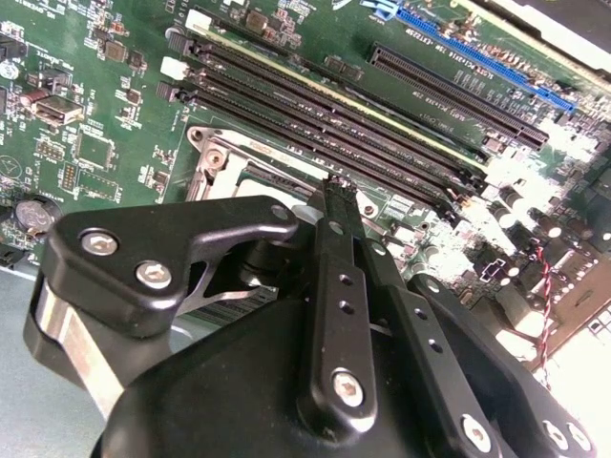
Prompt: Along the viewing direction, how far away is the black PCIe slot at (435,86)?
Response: It's 16.0 cm away.

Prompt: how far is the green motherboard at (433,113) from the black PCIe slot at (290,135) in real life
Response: 6.7 cm

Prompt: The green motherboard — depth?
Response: Somewhere near 17.4 cm.

